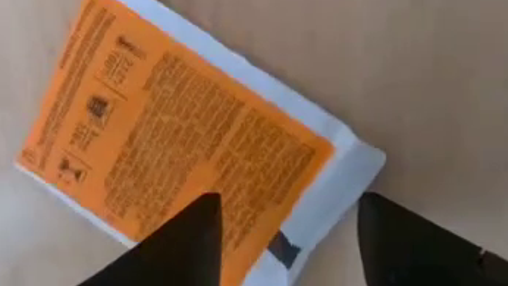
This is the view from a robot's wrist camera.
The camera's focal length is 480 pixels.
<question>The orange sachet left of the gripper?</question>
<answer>Yep</answer>
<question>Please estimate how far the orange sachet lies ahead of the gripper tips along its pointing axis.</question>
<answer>1.4 centimetres</answer>
